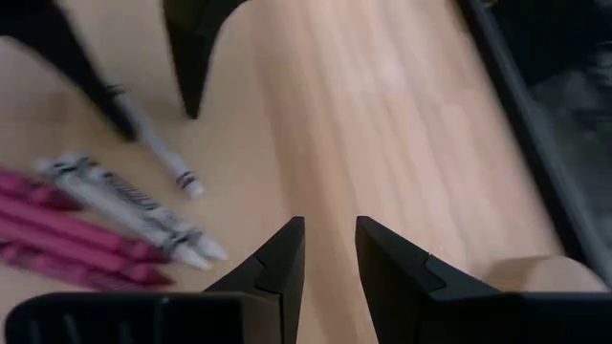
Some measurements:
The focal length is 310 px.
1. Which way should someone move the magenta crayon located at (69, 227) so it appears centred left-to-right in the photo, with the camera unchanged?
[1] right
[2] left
[1]
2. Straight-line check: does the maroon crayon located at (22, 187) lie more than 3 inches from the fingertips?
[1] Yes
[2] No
[1]
